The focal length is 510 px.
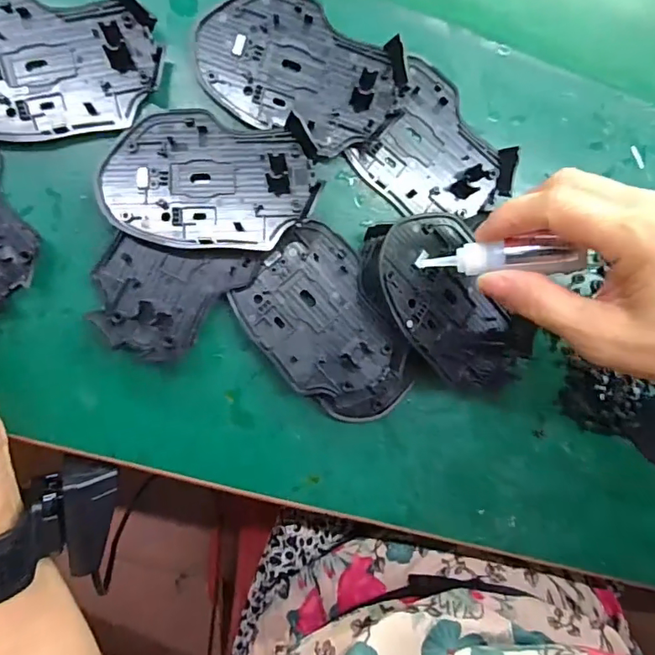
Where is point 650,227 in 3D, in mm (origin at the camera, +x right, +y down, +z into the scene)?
(128, -40, 202)

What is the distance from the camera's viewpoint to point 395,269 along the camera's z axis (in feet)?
0.874

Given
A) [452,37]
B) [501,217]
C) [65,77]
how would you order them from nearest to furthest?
[501,217], [65,77], [452,37]

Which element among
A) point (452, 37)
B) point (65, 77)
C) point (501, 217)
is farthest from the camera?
point (452, 37)

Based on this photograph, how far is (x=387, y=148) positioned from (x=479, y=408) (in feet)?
0.540

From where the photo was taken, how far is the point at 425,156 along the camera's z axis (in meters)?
0.298

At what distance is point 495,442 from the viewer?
0.313 metres

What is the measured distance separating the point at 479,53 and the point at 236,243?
185 millimetres

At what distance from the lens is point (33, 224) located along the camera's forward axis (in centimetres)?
26.7

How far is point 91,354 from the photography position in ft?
0.925

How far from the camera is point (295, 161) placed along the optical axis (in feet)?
0.904

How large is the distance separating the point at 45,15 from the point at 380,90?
0.180 meters

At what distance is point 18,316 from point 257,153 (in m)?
0.154

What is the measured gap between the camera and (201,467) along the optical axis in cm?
29.0

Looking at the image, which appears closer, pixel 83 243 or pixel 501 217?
pixel 501 217

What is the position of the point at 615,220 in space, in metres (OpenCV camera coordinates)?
(0.118, -0.044, 0.208)

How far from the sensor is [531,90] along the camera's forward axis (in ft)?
1.012

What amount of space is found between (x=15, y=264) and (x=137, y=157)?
8.5 centimetres

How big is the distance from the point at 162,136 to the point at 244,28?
7.5 cm

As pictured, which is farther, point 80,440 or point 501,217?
point 80,440

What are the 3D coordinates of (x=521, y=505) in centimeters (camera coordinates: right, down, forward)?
(12.3, 11.3, 32.0)

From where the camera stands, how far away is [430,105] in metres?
0.295

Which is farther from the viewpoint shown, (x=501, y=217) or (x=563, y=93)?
(x=563, y=93)
